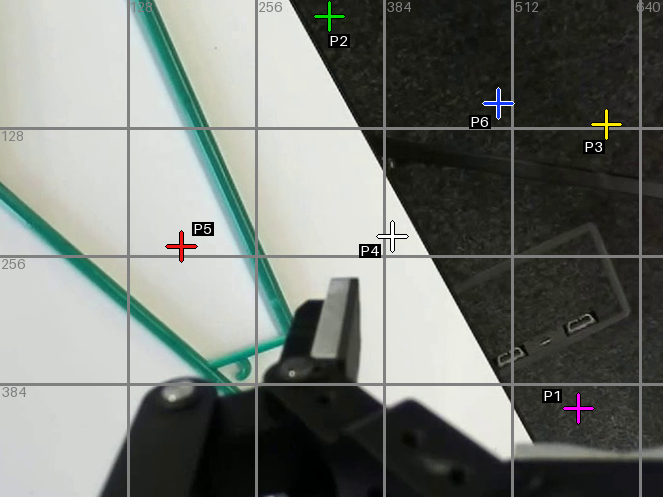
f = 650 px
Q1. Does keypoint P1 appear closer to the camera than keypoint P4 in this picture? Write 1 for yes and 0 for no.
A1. 0

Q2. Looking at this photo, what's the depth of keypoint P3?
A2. Approximately 1088 mm.

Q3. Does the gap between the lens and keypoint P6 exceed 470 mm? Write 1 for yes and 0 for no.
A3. 1

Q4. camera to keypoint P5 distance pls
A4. Approximately 383 mm.

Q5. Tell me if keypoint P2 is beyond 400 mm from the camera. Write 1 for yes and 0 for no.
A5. 1

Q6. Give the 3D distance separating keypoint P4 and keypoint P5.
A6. Approximately 120 mm.

